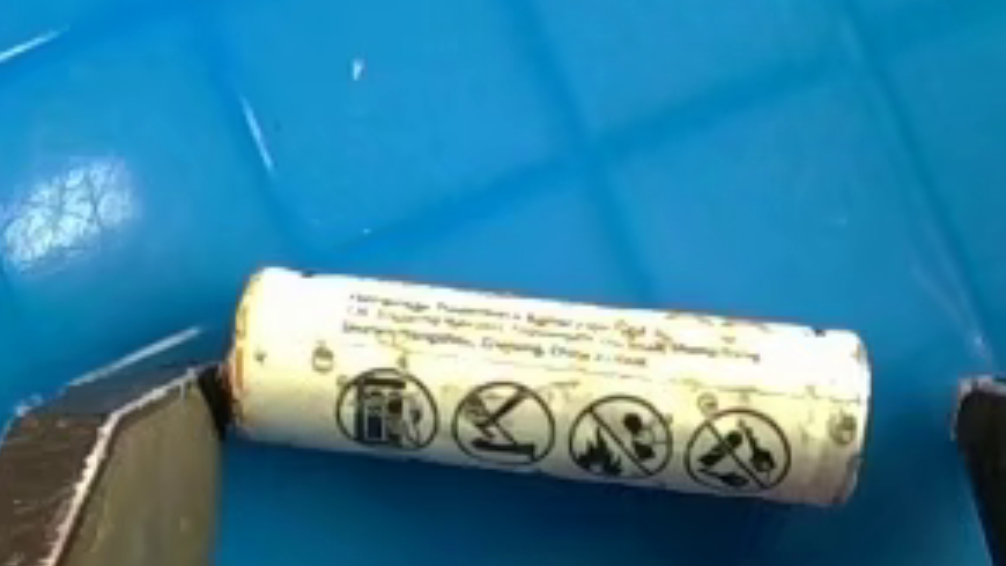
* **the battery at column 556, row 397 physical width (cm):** 1.2
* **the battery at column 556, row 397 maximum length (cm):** 4.5
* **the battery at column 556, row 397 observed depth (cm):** 9.7
